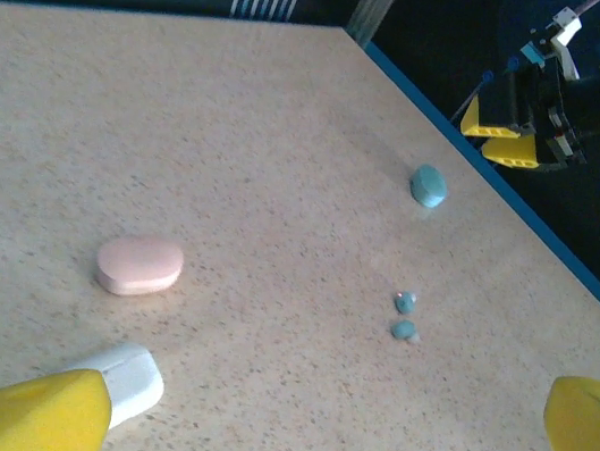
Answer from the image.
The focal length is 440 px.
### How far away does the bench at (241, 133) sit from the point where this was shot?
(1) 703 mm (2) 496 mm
(2)

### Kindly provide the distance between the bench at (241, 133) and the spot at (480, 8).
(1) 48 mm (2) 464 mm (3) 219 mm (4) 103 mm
(2)

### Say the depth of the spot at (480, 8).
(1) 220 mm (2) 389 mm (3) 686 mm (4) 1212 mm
(3)

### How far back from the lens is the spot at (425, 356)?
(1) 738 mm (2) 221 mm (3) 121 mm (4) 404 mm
(4)

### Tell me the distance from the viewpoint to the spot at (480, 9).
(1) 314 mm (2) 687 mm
(2)

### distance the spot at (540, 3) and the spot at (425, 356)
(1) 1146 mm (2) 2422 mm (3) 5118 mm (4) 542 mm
(4)

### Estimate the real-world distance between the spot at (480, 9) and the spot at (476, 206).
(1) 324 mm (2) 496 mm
(1)

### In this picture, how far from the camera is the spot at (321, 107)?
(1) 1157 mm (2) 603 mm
(2)

